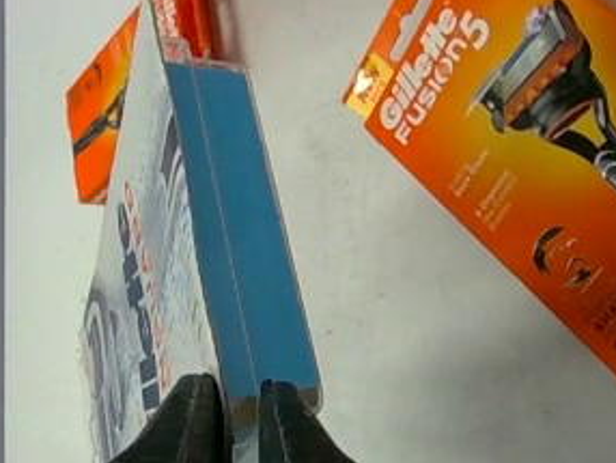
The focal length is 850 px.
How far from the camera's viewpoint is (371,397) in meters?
0.428

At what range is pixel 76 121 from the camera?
2.184ft

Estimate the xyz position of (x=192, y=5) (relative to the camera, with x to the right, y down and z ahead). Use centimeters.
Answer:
(-7.5, -14.6, 55.2)

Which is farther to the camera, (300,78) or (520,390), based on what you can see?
(300,78)

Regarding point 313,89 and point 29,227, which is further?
point 29,227

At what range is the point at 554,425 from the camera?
346 mm

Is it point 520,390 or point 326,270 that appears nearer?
point 520,390

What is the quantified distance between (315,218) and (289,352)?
0.327 metres

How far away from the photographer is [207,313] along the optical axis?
0.479 feet

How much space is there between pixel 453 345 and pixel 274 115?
0.617ft

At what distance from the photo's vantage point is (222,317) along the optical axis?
0.479ft

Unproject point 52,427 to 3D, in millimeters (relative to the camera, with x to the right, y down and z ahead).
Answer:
(-226, 173, 728)

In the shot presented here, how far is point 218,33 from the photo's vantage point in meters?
0.559

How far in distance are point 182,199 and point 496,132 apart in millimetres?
217

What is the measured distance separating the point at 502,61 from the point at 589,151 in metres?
0.058

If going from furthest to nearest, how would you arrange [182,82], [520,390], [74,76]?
[74,76] → [520,390] → [182,82]

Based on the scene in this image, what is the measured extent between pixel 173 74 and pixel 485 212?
20.8 cm

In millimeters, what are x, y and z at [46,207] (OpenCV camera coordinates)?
(-240, -22, 764)

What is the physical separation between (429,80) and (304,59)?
0.408ft

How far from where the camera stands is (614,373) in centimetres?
30.2

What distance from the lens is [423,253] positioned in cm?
40.8

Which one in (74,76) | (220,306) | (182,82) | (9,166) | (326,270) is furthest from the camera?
(9,166)

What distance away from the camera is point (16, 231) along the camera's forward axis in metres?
0.820
